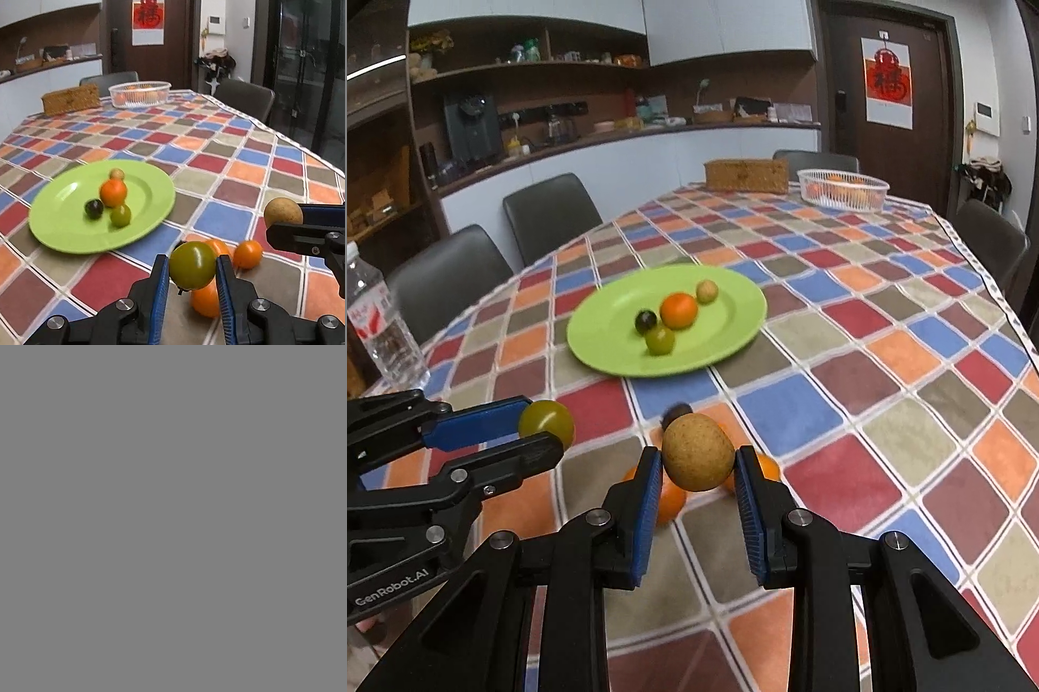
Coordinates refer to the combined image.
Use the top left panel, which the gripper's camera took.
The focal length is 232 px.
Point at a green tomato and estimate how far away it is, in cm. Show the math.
Pixel: (193, 265)
Edge pixels: (192, 241), (192, 290)
Apparent span = 290 − 241 = 49 px
Actual span ≈ 2.7 cm
Distance = focal length × actual span / apparent span = 232 × 2.7 / 49 = 12.8 cm
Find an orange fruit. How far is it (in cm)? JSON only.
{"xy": [113, 192], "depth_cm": 30.0}
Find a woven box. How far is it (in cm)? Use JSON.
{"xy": [71, 98], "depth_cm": 79.7}
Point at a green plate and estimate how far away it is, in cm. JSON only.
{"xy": [63, 222], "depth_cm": 28.4}
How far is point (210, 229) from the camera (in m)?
0.294
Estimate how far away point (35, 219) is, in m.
0.266
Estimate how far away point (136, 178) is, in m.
0.372
